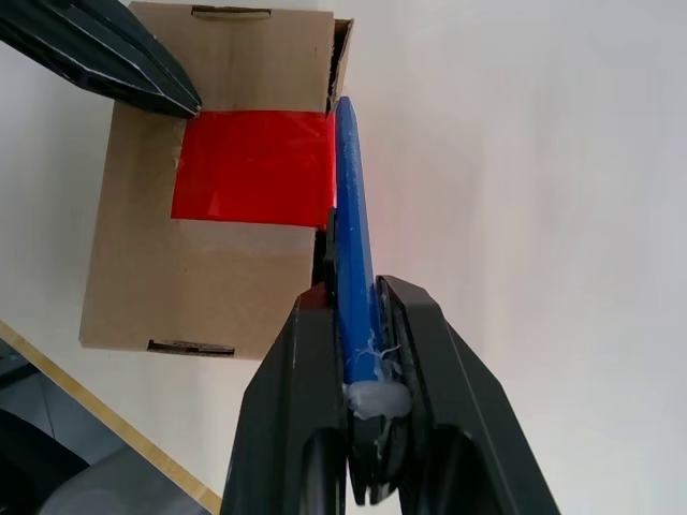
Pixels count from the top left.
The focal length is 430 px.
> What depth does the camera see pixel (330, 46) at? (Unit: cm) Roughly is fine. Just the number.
17
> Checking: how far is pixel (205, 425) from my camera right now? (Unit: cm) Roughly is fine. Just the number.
22
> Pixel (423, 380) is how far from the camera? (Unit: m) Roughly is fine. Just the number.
0.06
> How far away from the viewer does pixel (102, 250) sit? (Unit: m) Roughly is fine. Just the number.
0.15
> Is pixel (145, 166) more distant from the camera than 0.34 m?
No
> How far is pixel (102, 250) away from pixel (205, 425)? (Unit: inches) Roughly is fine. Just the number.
4
